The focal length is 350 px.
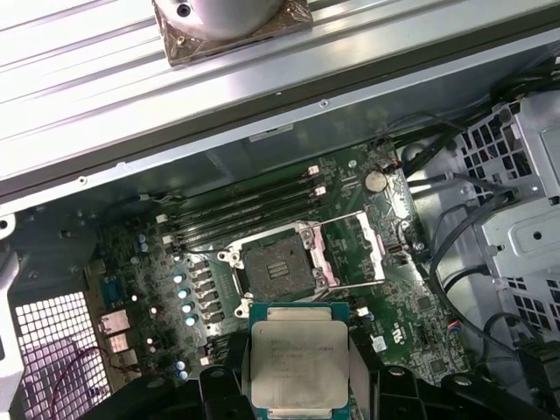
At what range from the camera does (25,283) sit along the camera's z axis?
22.4 centimetres

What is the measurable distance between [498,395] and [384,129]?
0.832ft

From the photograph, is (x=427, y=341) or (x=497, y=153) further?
(x=427, y=341)

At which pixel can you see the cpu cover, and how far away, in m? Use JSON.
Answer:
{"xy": [376, 255], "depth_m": 0.297}

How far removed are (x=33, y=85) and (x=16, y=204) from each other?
0.255 m

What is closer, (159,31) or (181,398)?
(181,398)

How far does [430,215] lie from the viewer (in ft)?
1.128

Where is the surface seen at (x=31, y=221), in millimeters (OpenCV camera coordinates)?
(-157, 5, 219)

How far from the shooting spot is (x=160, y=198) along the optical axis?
31.4cm

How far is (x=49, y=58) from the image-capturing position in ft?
1.225

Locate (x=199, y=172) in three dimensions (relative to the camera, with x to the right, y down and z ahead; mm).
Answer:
(-62, -33, 277)

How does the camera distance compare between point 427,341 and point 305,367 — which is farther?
point 427,341

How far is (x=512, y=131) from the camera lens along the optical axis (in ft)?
0.866

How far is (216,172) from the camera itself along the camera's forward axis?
29.1cm

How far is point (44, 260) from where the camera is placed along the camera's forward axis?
0.760 feet

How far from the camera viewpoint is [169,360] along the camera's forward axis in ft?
1.061

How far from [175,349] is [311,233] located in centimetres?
16.9

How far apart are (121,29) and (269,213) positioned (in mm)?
263
